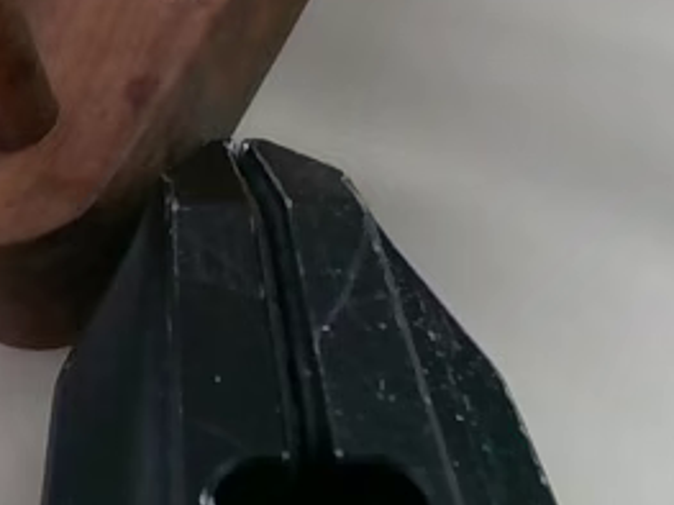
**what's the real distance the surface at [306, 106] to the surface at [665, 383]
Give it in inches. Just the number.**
1.8

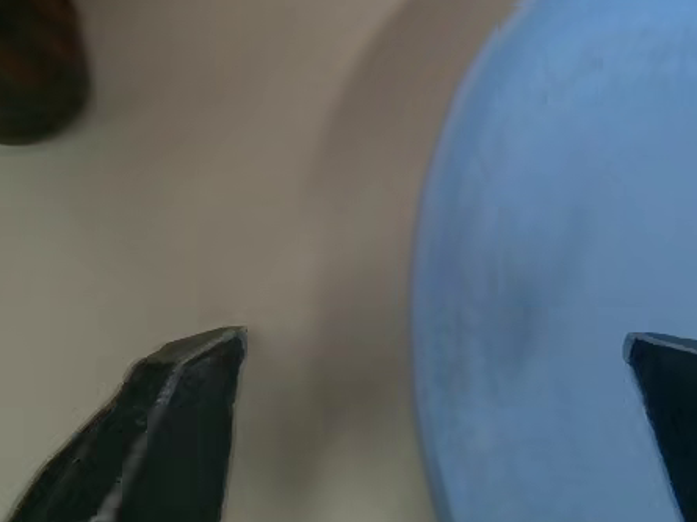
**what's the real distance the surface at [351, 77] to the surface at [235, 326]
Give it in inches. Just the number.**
2.2

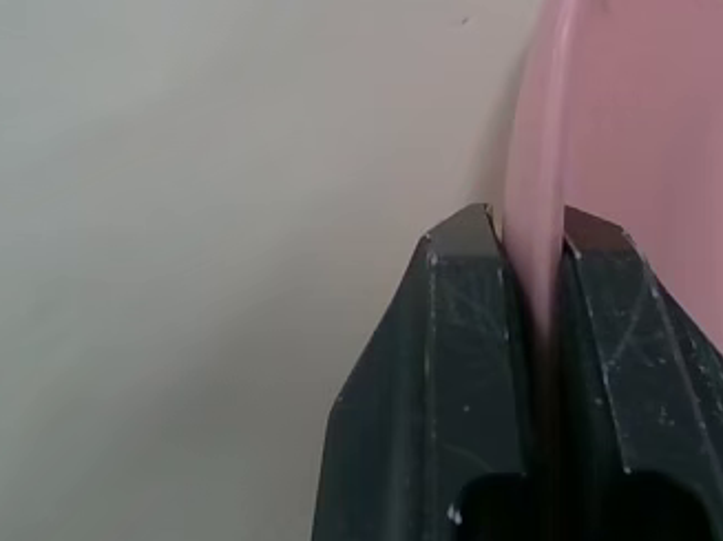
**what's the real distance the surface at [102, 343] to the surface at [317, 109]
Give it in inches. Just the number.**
1.7

